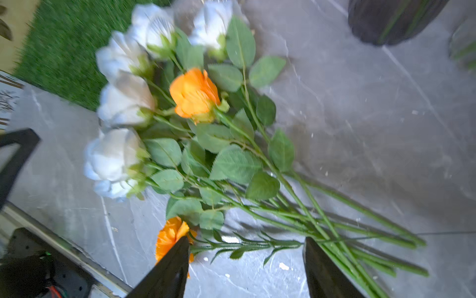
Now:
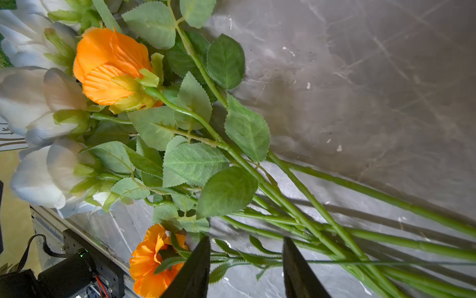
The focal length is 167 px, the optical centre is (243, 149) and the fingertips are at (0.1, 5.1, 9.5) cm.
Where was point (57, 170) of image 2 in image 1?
[127, 148]
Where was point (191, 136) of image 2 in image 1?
[245, 146]
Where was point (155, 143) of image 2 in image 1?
[209, 147]
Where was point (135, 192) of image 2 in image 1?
[169, 183]
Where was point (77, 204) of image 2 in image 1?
[115, 183]
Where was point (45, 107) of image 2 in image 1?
[134, 102]
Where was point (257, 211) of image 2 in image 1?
[272, 207]
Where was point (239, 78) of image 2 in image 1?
[271, 121]
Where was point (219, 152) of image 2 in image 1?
[259, 160]
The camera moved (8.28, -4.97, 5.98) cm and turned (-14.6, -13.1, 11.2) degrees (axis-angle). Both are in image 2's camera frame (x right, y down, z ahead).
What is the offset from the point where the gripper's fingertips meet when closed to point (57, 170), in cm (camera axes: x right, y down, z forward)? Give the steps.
Same point in image 1: (127, 148)
Lens distortion: small
Corrected for the turn = (127, 148) rotated by (14.6, 13.1, -11.2) degrees = (173, 124)
Disparity in x = 173 − 57 = 116 px
Pixels from centre = 173 − 243 = -70 px
Depth = (focal length × move right − pixels from centre × move ahead) ÷ disparity = (167 × 8.28 − (-70) × 5.98) ÷ 116 = (1382.76 − (-418.6)) ÷ 116 = 1801.36 ÷ 116 = 15.5 cm
Right of the camera ≈ -17.3 cm
Down from the camera ≈ 1.8 cm
Offset = (right, down, depth) − fingertips = (-17.3, 1.8, 15.5) − (0.1, 5.1, 9.5) = (-17.4, -3.3, 6.0) cm
Between the fingers? no
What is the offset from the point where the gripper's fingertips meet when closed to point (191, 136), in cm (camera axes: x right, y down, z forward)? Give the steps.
Same point in image 1: (245, 146)
Lens distortion: small
Corrected for the turn = (245, 146) rotated by (14.6, 13.1, -11.2) degrees = (280, 97)
Disparity in x = 280 − 191 = 89 px
Pixels from centre = 280 − 243 = 37 px
Depth = (focal length × move right − pixels from centre × move ahead) ÷ disparity = (167 × 8.28 − 37 × 5.98) ÷ 89 = (1382.76 − 221.26) ÷ 89 = 1161.5 ÷ 89 = 13.1 cm
Right of the camera = (x − centre x) × depth ÷ focal length = (191 − 243) × 13.1 ÷ 167 = -4.1 cm
Down from the camera = (y − centre y) × depth ÷ focal length = (136 − 149) × 13.1 ÷ 167 = -1.0 cm
Offset = (right, down, depth) − fingertips = (-4.1, -1.0, 13.1) − (0.1, 5.1, 9.5) = (-4.2, -6.1, 3.6) cm
Between the fingers? no
